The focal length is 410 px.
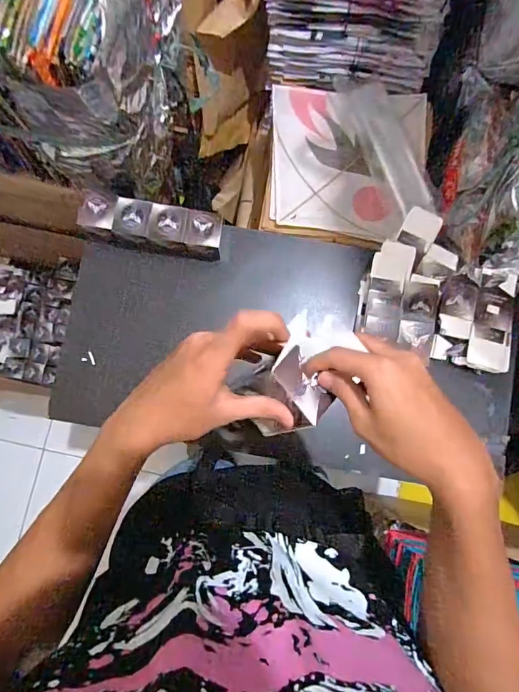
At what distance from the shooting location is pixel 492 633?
29.1 cm

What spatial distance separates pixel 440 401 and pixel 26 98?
23.79 inches

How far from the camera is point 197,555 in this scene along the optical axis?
0.323 meters

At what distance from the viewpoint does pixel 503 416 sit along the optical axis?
2.348ft

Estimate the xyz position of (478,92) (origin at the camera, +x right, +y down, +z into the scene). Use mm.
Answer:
(445, -514, 841)

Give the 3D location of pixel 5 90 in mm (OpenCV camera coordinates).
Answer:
(-324, -326, 528)

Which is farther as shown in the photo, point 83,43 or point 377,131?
point 377,131

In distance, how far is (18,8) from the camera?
45.0 centimetres

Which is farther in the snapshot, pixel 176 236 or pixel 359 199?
pixel 359 199

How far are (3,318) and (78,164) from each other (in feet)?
2.725

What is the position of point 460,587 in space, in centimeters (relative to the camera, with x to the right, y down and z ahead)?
(14.4, 17.3, 29.7)

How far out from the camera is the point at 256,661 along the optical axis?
24.2 centimetres

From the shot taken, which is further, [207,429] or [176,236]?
[176,236]

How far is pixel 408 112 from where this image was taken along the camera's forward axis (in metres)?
0.894

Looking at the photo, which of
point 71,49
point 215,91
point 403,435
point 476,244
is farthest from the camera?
point 215,91

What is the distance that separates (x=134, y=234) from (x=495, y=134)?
2.341ft

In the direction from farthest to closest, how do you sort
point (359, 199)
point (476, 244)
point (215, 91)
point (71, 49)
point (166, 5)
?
point (215, 91), point (359, 199), point (476, 244), point (166, 5), point (71, 49)

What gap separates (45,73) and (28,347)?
934mm

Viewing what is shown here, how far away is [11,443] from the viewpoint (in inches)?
60.24

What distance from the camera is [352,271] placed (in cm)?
74.7

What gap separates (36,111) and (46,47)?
0.111 metres

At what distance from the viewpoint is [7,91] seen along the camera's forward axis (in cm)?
52.9

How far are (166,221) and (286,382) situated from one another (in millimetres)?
459
